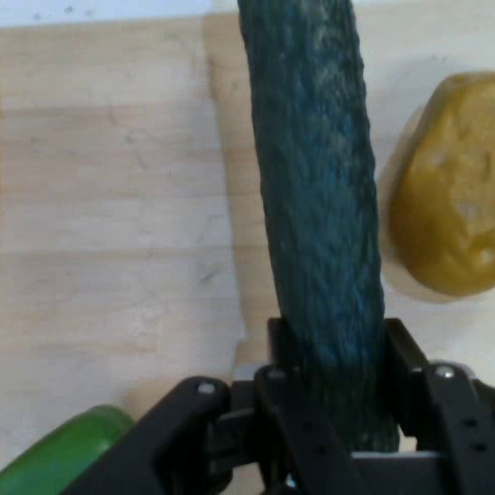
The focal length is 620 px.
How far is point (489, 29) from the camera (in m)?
0.303
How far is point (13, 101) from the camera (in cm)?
31.6
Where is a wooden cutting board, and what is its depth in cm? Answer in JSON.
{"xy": [116, 283], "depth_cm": 29.5}
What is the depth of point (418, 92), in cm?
30.0
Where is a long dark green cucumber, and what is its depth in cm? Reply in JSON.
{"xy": [310, 124], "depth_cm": 16.0}
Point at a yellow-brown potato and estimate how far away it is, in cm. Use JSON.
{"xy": [469, 191], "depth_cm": 23.5}
